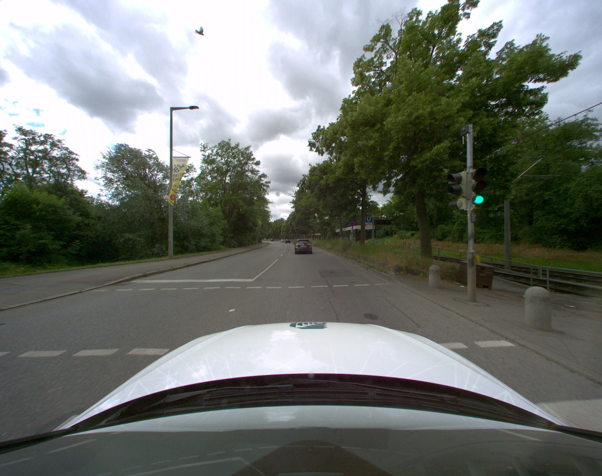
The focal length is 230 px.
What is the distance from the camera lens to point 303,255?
21474mm

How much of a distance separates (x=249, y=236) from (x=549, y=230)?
1658 inches

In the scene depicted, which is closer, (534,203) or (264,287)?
(264,287)

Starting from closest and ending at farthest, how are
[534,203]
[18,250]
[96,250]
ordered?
[18,250] → [534,203] → [96,250]

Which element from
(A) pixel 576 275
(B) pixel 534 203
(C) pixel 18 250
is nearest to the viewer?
(A) pixel 576 275

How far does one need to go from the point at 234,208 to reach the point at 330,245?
1709 centimetres

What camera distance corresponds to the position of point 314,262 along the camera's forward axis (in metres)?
14.9

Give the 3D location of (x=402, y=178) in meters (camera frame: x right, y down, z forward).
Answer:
(4.23, -2.51, 9.79)

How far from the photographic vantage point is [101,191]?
20.8m

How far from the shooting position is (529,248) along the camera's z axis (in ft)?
65.0

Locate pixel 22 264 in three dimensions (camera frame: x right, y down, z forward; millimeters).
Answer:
(-19416, 1880, 15461)

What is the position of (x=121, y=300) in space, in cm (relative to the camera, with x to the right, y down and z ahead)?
(-488, 168, 598)

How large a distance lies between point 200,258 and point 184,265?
4.78 meters

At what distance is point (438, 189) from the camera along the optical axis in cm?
743

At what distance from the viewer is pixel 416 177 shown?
336 inches

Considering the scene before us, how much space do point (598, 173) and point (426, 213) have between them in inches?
613

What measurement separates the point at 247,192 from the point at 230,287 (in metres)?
32.5

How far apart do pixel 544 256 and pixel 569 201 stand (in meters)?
4.72

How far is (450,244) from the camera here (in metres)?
28.2

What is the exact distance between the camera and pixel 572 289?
9.52m

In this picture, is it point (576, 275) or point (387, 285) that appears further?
point (576, 275)

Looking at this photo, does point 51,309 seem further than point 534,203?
No

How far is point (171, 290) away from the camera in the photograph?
282 inches
